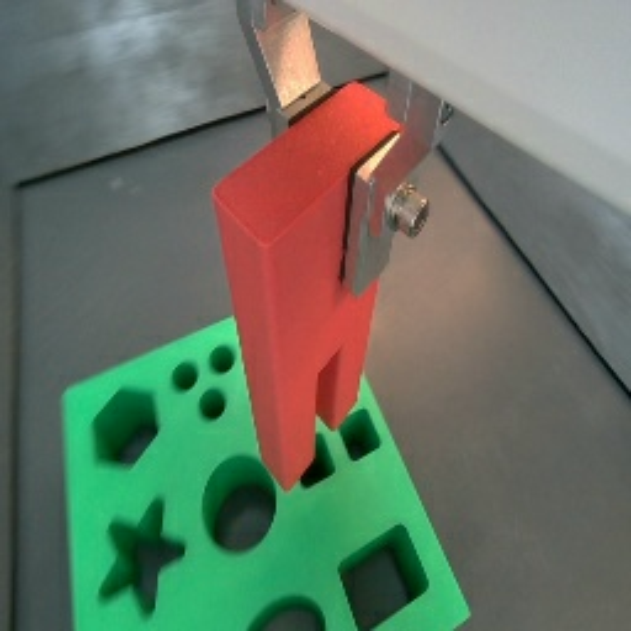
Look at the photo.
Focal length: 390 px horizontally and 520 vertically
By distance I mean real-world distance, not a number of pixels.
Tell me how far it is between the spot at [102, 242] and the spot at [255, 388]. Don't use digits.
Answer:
thirty-seven centimetres
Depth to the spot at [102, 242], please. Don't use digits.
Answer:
forty-five centimetres
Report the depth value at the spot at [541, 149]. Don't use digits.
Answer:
six centimetres
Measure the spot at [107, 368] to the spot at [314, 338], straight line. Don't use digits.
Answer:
thirty centimetres
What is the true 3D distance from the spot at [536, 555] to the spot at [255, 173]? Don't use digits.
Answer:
thirty-two centimetres
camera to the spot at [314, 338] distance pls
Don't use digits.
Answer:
fifteen centimetres
